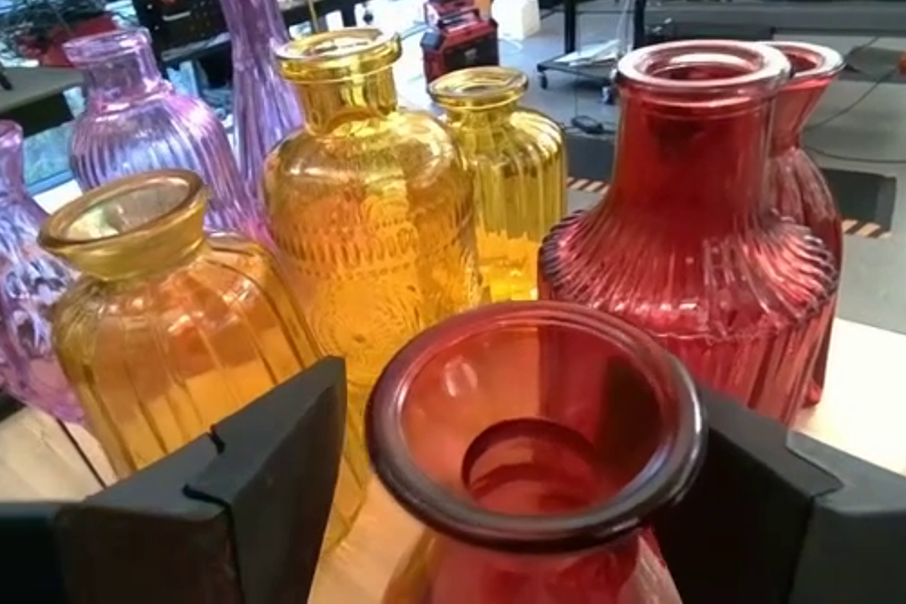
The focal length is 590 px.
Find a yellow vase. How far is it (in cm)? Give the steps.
Pixel: (179, 326)
Endpoints: (61, 363), (256, 245)
Apparent span = sqrt((256 - 61)**2 + (363 - 245)**2) = 228 px
True span ~ 5.0 cm
Depth = focal length * true span / apparent span = 590 * 5.0 / 228 = 12.9 cm
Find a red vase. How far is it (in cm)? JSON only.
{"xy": [537, 420], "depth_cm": 9.5}
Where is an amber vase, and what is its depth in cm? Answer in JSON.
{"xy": [366, 176], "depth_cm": 15.9}
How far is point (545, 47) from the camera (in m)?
4.057
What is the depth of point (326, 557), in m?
0.172
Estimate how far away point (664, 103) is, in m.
0.099
